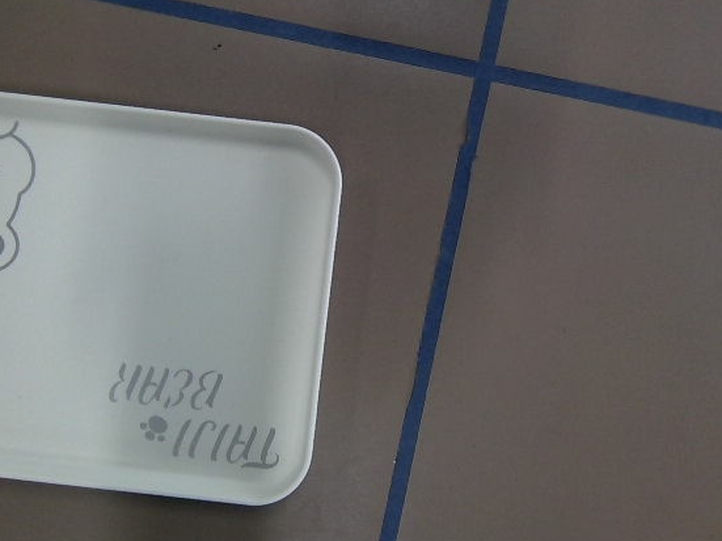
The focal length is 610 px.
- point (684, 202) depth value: 372 mm
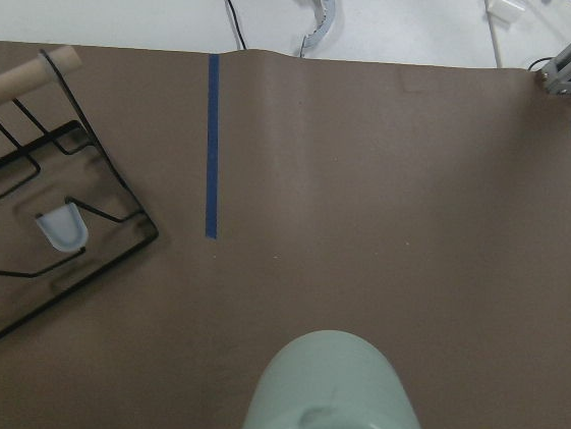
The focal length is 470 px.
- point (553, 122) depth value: 516 mm
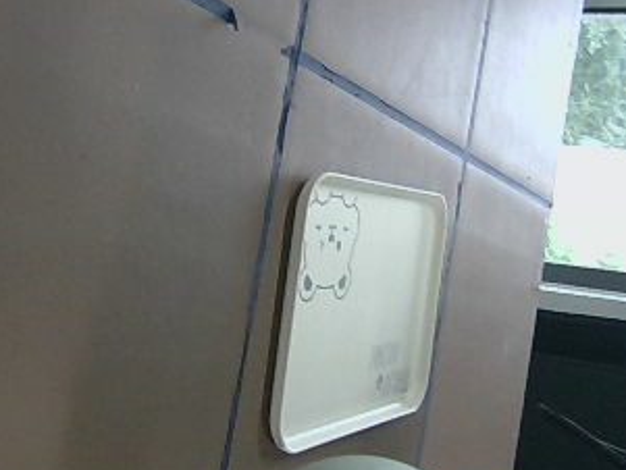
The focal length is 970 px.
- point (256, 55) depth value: 665 mm
